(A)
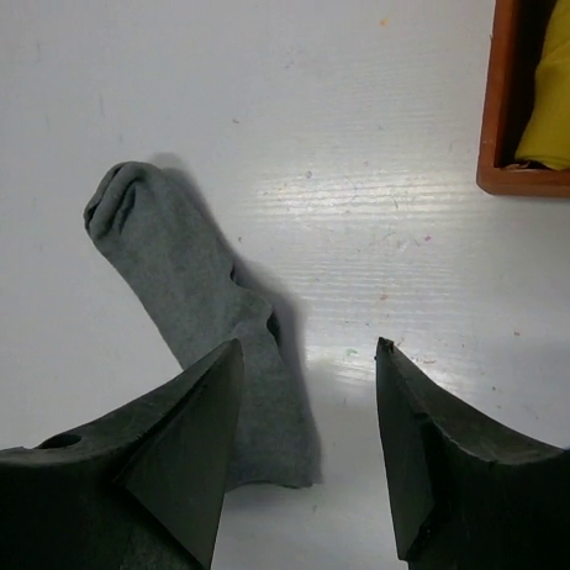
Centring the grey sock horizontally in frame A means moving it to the right.
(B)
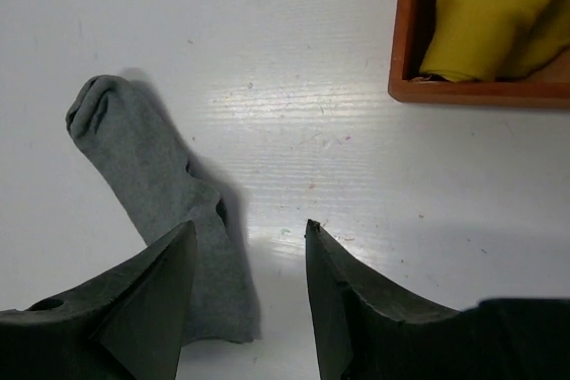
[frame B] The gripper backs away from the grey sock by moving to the right.
